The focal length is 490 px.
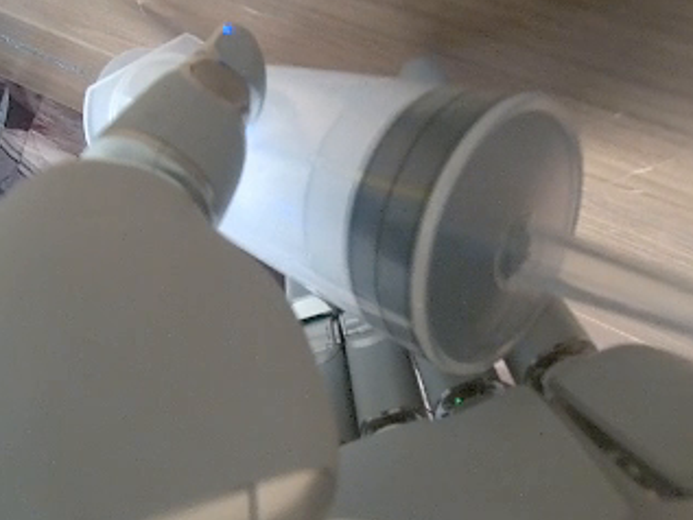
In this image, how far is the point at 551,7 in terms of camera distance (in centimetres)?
10.5

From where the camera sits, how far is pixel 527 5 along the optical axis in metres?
0.11

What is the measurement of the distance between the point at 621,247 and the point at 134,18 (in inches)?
9.38

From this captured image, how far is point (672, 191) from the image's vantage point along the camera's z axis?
0.487ft

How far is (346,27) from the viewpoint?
0.15 metres

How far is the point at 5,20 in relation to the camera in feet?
1.23

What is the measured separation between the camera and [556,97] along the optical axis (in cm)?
13.2

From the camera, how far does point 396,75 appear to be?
0.536 feet

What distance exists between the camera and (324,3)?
0.474ft

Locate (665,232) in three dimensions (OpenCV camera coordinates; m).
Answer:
(0.116, -0.008, 0.177)

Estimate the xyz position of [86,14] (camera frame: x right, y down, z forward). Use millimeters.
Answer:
(-134, -115, 265)

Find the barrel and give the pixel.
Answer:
(385, 184)
